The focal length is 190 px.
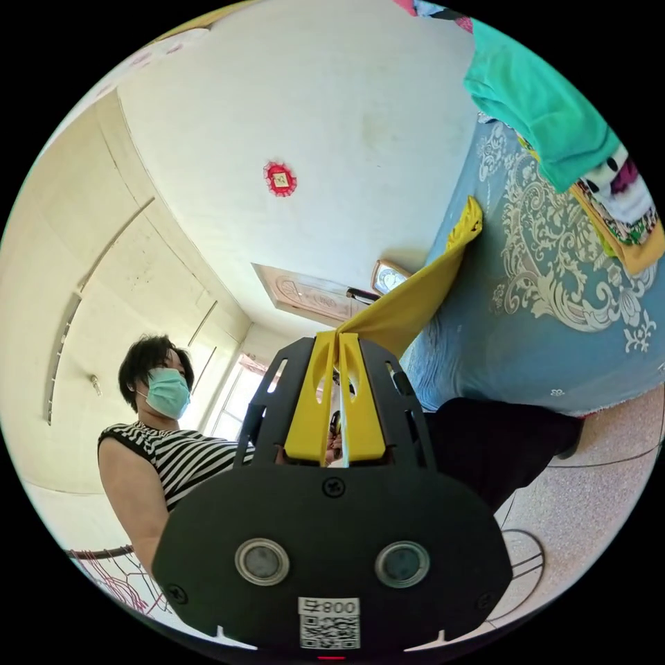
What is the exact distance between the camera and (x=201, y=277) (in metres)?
2.57

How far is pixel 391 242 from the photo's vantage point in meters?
1.28

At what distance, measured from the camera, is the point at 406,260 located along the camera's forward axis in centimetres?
137.1

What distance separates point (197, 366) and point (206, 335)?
0.61 m

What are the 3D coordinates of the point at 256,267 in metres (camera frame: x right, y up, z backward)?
(-1.012, 0.921, -2.325)

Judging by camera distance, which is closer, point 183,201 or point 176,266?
point 183,201

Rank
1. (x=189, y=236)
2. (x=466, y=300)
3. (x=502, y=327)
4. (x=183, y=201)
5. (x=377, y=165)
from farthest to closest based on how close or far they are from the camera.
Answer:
(x=189, y=236) → (x=183, y=201) → (x=377, y=165) → (x=466, y=300) → (x=502, y=327)

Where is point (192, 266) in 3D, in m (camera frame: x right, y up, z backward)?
(-2.118, 1.074, -2.330)

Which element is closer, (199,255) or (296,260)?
(296,260)

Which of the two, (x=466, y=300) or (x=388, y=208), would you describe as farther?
(x=388, y=208)

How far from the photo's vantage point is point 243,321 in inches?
154.78

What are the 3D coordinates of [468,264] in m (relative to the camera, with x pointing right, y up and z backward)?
(0.402, 0.222, -0.476)

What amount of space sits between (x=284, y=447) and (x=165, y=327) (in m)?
3.23

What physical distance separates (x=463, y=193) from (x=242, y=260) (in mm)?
2397

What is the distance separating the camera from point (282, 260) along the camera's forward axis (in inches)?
77.37

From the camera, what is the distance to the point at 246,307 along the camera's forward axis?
368.5cm

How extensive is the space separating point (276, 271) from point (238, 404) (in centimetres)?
304.9

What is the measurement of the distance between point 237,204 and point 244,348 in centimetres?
320.4

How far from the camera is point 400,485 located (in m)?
0.04

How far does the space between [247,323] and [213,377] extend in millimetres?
1394

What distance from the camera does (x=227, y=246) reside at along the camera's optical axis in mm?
2043

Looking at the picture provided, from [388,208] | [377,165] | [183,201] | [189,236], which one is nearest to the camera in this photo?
[377,165]

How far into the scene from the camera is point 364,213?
1.15m
